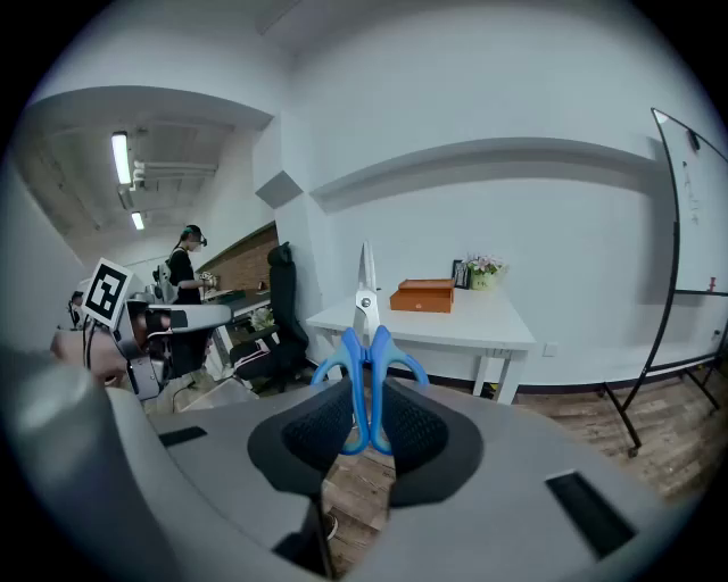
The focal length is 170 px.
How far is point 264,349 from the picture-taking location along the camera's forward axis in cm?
130.3

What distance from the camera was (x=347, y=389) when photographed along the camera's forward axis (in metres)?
0.10

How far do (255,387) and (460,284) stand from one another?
2.15 meters

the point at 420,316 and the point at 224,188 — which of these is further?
the point at 224,188

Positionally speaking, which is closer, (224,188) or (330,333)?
(330,333)

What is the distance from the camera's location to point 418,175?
1.05m

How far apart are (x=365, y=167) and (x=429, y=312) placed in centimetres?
104.3

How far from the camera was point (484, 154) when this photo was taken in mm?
806

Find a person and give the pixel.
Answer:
[189, 273]

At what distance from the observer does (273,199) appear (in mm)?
1429

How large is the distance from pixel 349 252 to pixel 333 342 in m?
0.86

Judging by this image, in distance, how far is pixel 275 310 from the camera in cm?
153.1

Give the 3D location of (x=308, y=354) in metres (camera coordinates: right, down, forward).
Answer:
(-0.589, 0.672, 1.736)

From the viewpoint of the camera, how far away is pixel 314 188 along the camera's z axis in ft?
4.22

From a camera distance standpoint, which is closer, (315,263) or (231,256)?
(315,263)

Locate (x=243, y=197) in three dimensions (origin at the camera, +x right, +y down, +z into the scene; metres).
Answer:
(-1.702, -1.342, 1.973)

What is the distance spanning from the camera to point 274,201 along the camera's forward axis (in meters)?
1.46

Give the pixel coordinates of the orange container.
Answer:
(422, 296)

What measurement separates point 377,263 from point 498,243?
88.4cm
